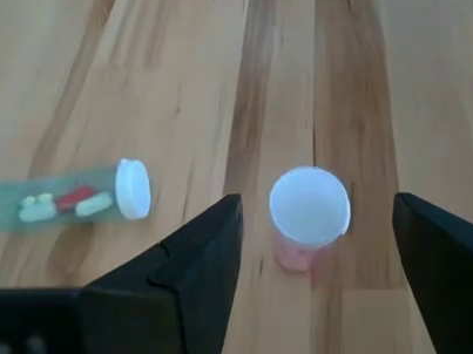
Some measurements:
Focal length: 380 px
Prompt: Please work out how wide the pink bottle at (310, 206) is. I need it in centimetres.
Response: My estimate is 2.5 centimetres.

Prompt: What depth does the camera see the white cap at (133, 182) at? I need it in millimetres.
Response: It's 167 millimetres away.

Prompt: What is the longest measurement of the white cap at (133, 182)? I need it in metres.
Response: Probably 0.027 metres.

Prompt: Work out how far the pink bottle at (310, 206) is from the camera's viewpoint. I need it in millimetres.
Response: The camera is 123 millimetres from the pink bottle at (310, 206).

